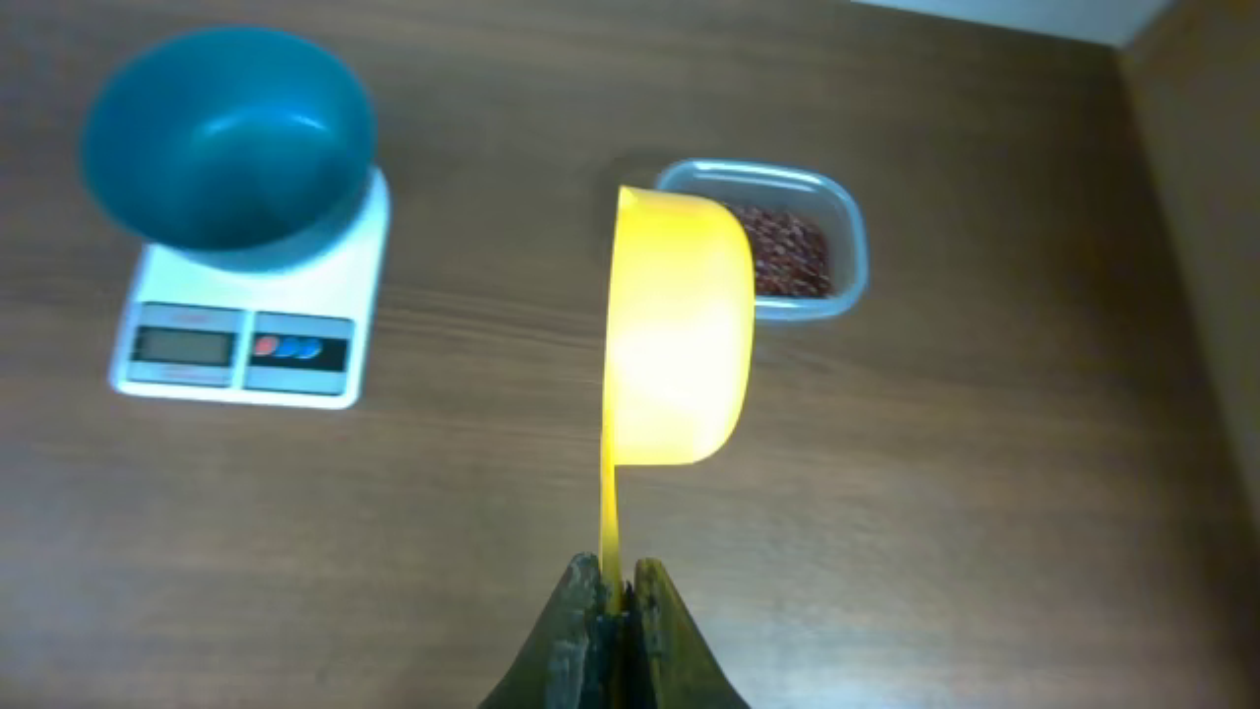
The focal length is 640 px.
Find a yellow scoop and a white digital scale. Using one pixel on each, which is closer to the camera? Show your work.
Yellow scoop: pixel (680, 292), depth: about 11.6 cm
White digital scale: pixel (239, 337), depth: about 43.5 cm
Comparison: 11.6 < 43.5
Answer: yellow scoop
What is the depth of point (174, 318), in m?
0.43
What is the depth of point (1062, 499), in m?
0.51
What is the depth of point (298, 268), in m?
0.43
